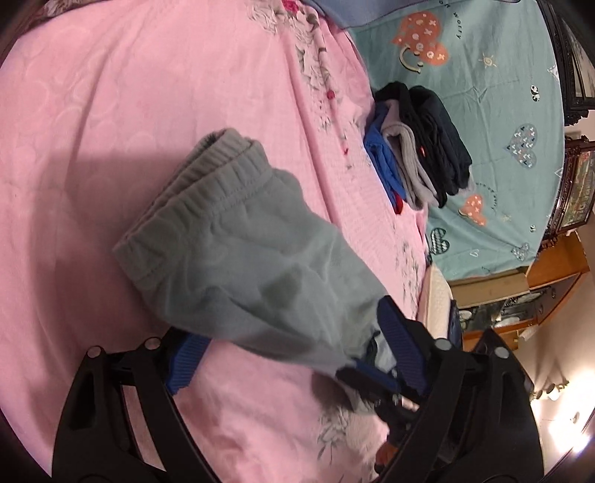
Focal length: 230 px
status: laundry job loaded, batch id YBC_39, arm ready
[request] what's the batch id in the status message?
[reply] YBC_39
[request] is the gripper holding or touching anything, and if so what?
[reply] it looks like it's gripping one end of a grey piece of clothing.
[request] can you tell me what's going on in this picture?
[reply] a black gripper is handling a grey garment on a pink bedspread, with a pile of folded dark, grey and blue clothes and a teal heart-patterned sheet further back.
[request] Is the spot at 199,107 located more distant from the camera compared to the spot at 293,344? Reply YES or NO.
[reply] YES
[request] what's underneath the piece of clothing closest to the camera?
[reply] a pink bedspread
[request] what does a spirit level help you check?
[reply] whether a surface is level or plumb
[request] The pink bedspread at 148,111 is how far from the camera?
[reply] ~9.6cm
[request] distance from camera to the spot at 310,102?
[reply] ~24.9cm
